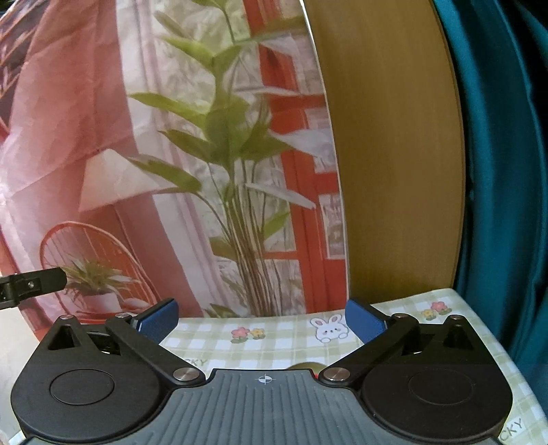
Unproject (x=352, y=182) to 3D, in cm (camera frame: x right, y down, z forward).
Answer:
(18.1, -11.7, 48.3)

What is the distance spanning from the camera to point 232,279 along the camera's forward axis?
23.81 inches

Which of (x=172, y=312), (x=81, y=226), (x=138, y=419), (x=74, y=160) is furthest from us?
(x=81, y=226)

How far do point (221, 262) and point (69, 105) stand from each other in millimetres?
543

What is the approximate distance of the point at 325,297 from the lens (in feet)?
1.935

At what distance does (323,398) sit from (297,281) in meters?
0.540

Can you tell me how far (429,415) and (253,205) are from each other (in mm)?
489

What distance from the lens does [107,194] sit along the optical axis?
0.504 m

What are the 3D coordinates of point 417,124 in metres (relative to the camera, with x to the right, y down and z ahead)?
(0.316, -0.237, 0.413)

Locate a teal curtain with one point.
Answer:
(507, 171)

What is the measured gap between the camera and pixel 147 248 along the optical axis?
574 mm

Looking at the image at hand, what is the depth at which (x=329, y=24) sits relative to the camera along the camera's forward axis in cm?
35.2

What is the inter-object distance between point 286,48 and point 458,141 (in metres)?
0.404

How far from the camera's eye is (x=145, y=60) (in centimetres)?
38.3

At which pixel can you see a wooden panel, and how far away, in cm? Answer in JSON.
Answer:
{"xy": [394, 154], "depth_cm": 45.0}

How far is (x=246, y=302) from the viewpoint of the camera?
25.11 inches

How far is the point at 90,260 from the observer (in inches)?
23.43

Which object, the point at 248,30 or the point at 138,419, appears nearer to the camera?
the point at 138,419

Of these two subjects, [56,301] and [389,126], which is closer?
[389,126]
